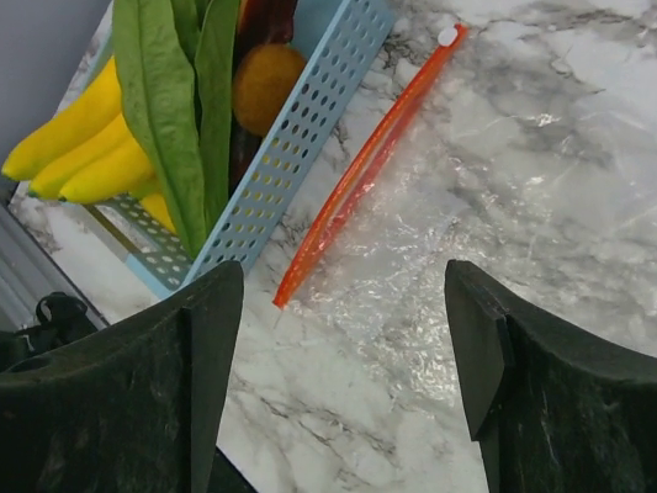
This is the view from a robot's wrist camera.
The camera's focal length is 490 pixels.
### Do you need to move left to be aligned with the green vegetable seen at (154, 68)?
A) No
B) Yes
B

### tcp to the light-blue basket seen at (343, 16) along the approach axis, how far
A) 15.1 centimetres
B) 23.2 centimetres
B

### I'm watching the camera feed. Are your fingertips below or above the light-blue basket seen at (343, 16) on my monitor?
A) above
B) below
B

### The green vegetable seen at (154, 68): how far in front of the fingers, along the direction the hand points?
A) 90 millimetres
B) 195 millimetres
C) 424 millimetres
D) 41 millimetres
B

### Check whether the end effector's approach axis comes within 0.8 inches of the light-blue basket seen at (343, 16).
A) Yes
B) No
B

